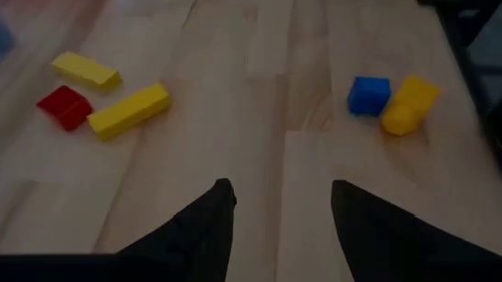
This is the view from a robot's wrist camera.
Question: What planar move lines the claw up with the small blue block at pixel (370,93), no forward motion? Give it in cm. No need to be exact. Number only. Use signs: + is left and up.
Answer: -9, 0

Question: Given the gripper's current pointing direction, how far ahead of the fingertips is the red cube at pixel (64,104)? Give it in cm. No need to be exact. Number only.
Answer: 17

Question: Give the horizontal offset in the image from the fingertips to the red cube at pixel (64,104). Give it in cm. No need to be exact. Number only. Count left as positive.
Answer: 19

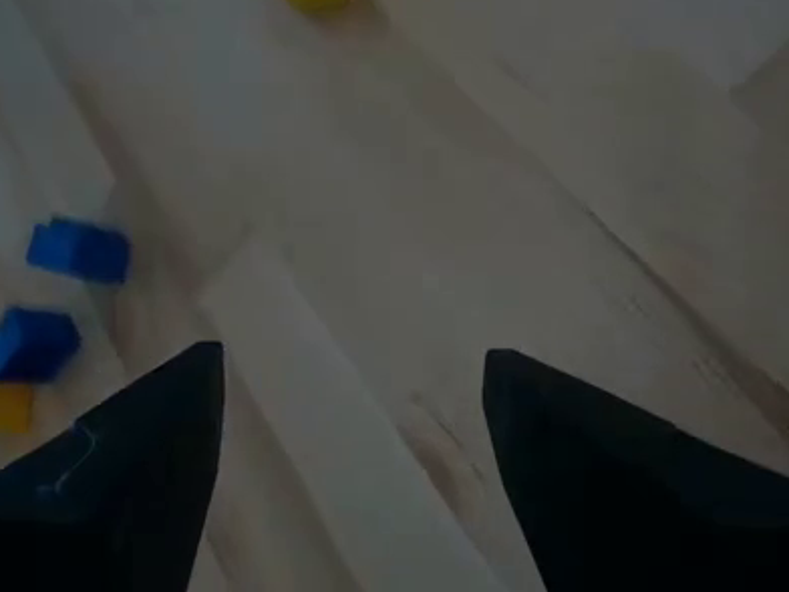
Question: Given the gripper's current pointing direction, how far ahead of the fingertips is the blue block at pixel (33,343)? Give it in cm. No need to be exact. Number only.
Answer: 16

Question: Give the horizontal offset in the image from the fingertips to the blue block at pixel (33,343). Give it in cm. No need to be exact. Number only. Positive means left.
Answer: 13

